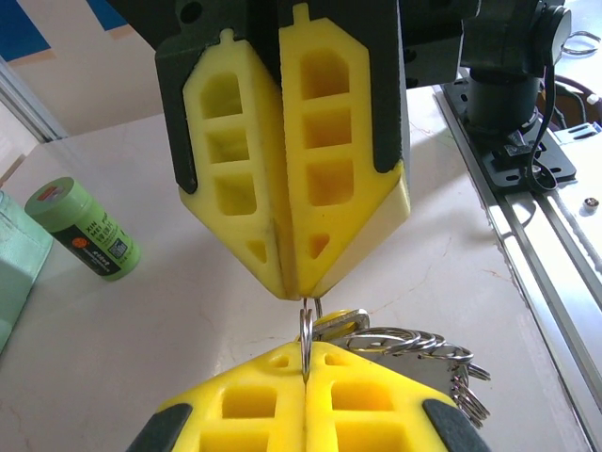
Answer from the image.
Find the left/right offset of the green cylinder relative to the tips of the gripper. (Unit: inches) Answer in a sentence.
Answer:
The TCP must translate sideways to align with the green cylinder, by 8.2 inches to the left.
Looking at this photo, what's the depth of the green cylinder in inches? Answer in a sentence.
Answer:
Seen from the camera, the green cylinder lies at a depth of 13.6 inches.
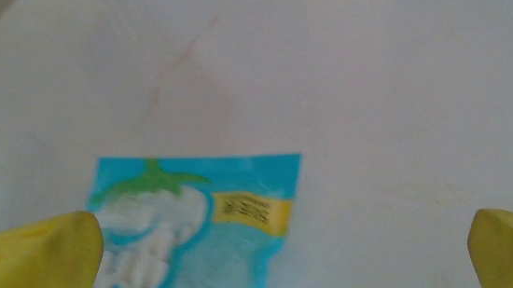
Find the left/right offset of the blue packet at [193, 234] relative to the tips of the gripper. (Unit: inches) Answer in a sentence.
Answer:
The TCP must translate sideways to align with the blue packet at [193, 234], by 1.2 inches to the left.
Looking at this photo, what's the depth of the blue packet at [193, 234] in inches? Answer in a sentence.
Answer:
Seen from the camera, the blue packet at [193, 234] lies at a depth of 5.1 inches.
